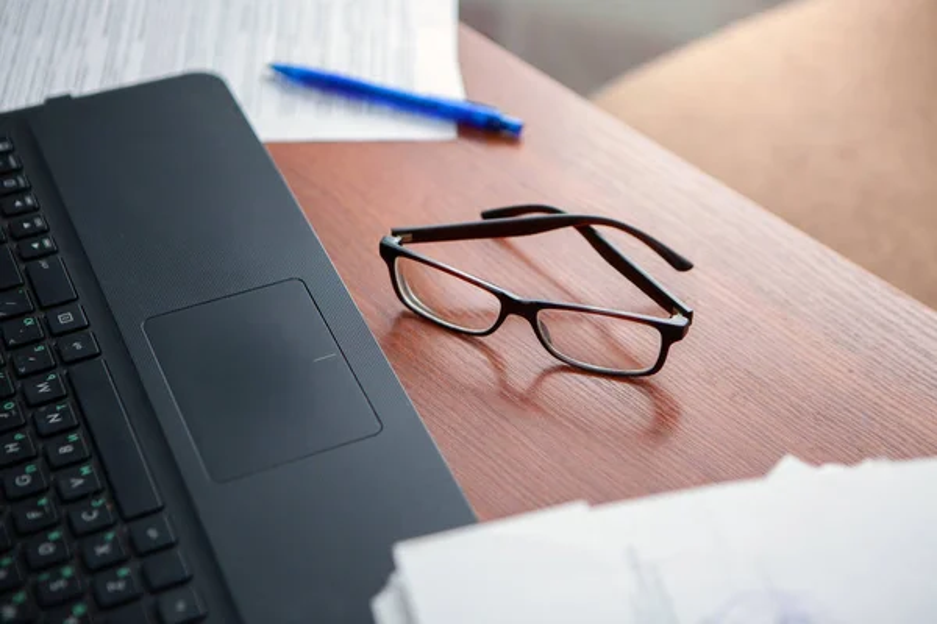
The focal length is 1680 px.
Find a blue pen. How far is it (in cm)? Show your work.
Location: (405, 100)
Edge pixels: (270, 66), (520, 128)
Apparent span = sqrt((520 - 270)^2 + (128 - 66)^2) = 258 px
Real span: about 12.6 cm
Depth = focal length * real span / apparent span = 1680 * 12.6 / 258 = 82.0 cm
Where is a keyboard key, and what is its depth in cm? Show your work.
Location: (114, 440)
Edge pixels: (83, 362), (144, 514)
Apparent span = sqrt((144 - 83)^2 + (514 - 362)^2) = 164 px
Real span: about 6.2 cm
Depth = focal length * real span / apparent span = 1680 * 6.2 / 164 = 63.5 cm
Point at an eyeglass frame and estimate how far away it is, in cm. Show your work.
Location: (533, 308)
Edge pixels: (383, 239), (692, 311)
Apparent span = sqrt((692 - 383)^2 + (311 - 239)^2) = 317 px
Real span: about 14.0 cm
Depth = focal length * real span / apparent span = 1680 * 14.0 / 317 = 74.2 cm
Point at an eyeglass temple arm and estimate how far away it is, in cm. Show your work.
Location: (531, 228)
Edge pixels: (394, 228), (691, 262)
Apparent span = sqrt((691 - 394)^2 + (262 - 228)^2) = 299 px
Real span: about 13.3 cm
Depth = focal length * real span / apparent span = 1680 * 13.3 / 299 = 74.7 cm
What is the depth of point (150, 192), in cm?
73.8
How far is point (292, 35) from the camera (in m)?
0.876
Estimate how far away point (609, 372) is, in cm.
70.0
